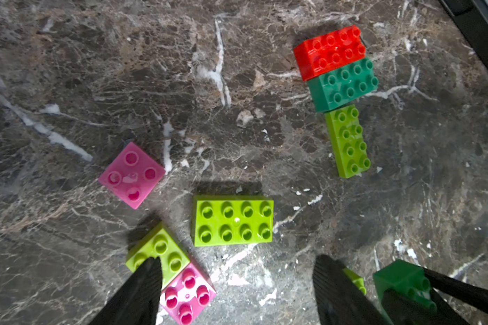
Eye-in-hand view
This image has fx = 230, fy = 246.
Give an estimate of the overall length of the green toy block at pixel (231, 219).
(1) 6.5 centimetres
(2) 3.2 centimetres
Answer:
1
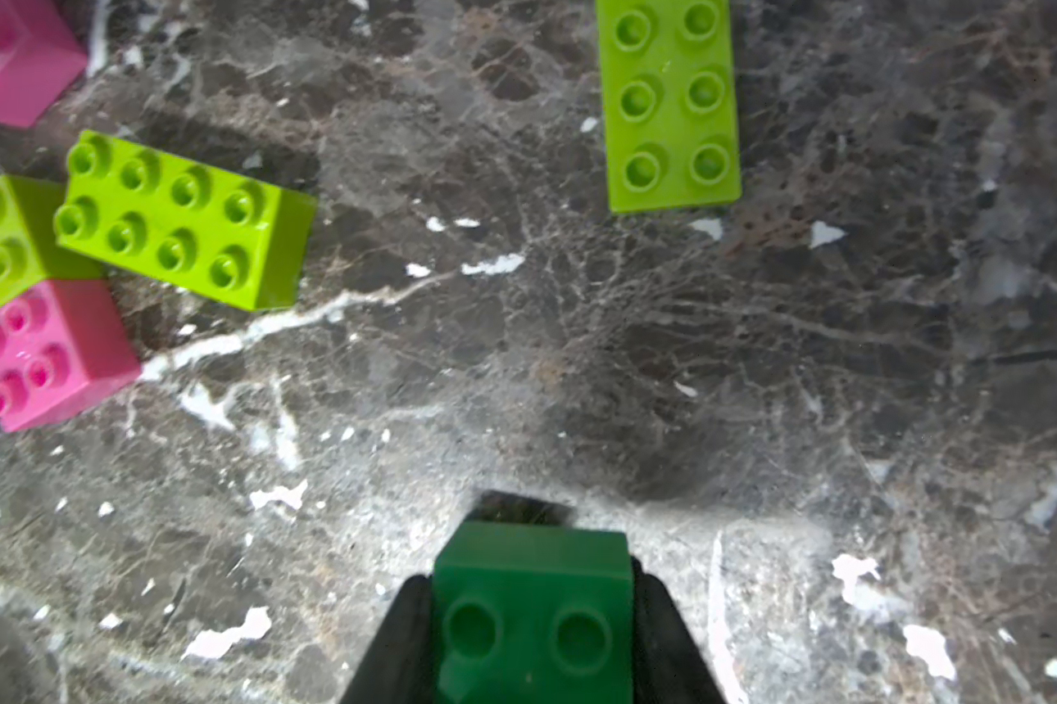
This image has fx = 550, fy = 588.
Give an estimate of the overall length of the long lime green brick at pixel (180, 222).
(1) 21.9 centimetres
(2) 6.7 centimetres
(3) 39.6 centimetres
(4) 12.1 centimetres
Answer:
2
